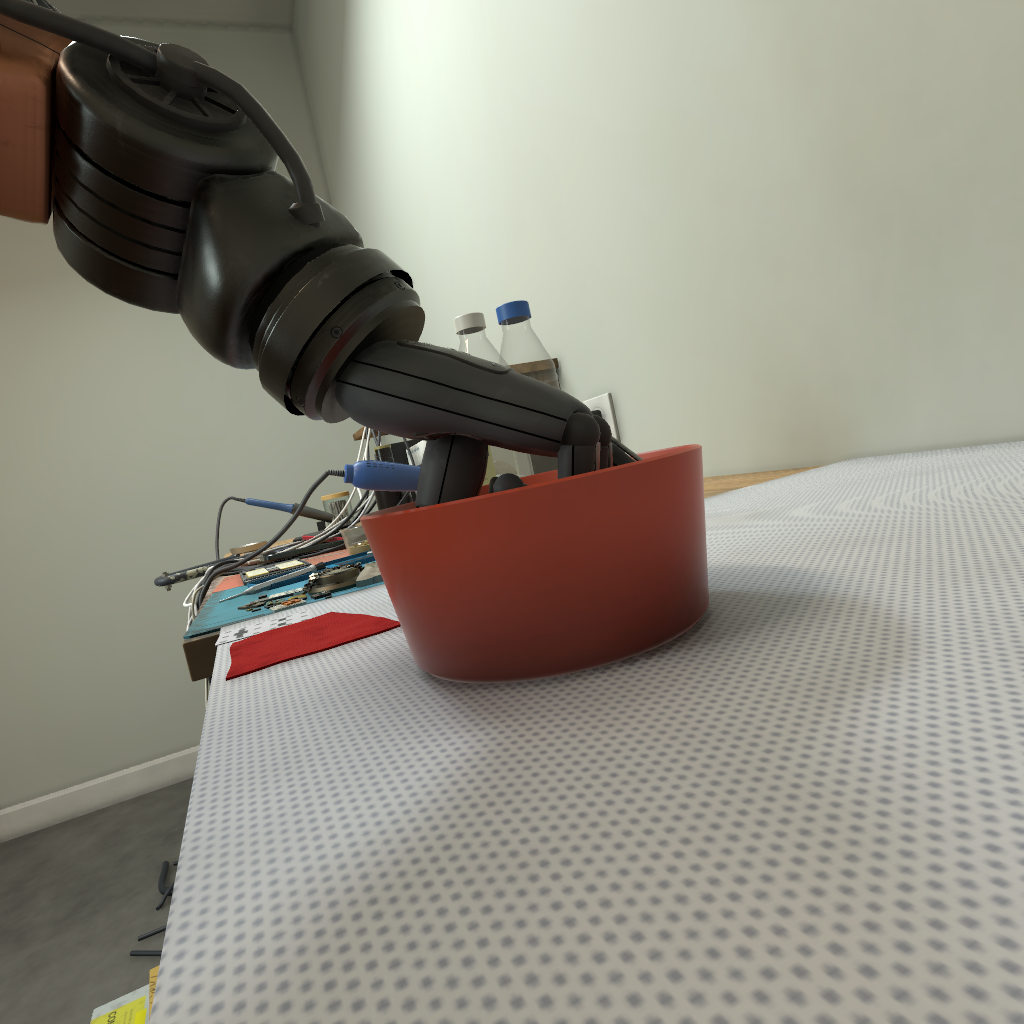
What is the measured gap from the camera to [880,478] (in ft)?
1.632

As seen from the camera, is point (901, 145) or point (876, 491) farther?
point (901, 145)

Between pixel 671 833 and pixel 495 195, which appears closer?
pixel 671 833

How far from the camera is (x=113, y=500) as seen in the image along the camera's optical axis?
7.420ft

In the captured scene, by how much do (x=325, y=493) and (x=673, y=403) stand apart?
1.843 meters

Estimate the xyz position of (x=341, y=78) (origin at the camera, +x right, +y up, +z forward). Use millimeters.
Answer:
(-527, 1340, 2064)

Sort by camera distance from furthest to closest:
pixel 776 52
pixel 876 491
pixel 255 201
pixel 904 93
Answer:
pixel 776 52 > pixel 904 93 > pixel 876 491 > pixel 255 201

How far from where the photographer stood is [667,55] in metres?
0.800

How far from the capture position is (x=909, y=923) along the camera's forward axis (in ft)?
0.280

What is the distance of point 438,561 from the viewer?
20.8 centimetres

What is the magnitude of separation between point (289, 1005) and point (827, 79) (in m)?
0.781

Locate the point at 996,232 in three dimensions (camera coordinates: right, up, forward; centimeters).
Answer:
(38.0, 21.9, 52.4)

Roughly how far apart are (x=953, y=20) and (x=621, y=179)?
0.462 m

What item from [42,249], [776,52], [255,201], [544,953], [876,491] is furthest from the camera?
[42,249]

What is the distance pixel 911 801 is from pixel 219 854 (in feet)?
0.441

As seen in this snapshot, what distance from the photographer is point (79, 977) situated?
135.5 cm

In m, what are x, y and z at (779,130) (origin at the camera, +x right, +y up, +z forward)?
(0.273, 0.390, 0.682)

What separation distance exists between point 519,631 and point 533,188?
3.684ft

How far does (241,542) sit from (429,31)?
67.26 inches

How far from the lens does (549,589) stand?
0.660ft

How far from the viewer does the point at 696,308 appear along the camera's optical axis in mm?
852

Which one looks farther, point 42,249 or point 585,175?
point 42,249

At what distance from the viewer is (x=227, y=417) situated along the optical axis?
2400mm
